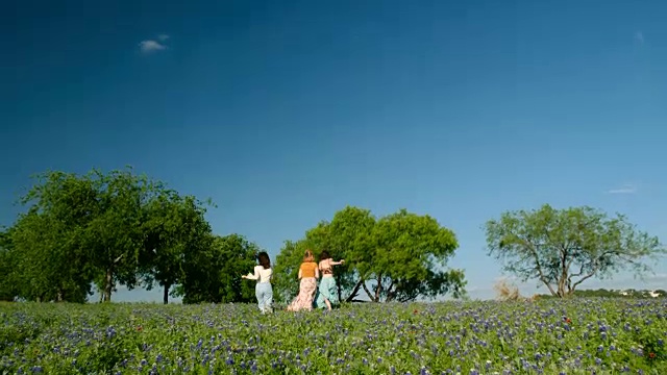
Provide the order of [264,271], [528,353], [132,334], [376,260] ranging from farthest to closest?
[376,260] → [264,271] → [132,334] → [528,353]

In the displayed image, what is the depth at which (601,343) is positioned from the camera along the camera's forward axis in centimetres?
809

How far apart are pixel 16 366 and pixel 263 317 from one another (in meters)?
6.62

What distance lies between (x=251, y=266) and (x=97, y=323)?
2164 inches

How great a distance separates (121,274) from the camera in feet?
155

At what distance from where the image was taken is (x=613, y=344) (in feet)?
25.1

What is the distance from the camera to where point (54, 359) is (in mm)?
8484

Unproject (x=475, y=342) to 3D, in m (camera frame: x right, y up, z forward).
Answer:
(2.31, -2.51, 8.50)

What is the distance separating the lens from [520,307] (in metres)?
13.9

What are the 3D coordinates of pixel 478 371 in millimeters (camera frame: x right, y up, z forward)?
(1835, -2322, 6613)

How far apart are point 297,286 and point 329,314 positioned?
145 ft

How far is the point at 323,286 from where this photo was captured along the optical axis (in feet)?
67.8

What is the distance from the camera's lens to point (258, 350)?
28.3 ft

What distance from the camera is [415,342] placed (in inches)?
342

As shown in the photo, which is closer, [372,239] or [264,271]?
[264,271]

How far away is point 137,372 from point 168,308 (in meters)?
13.6

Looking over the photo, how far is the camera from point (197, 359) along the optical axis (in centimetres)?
824

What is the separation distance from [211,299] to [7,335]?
52933mm

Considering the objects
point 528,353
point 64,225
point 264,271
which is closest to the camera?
point 528,353

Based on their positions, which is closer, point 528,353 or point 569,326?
point 528,353

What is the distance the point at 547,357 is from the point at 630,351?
1.34 m

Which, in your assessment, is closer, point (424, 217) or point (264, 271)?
point (264, 271)

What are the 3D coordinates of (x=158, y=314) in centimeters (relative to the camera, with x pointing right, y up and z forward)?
(-550, -399, 1650)
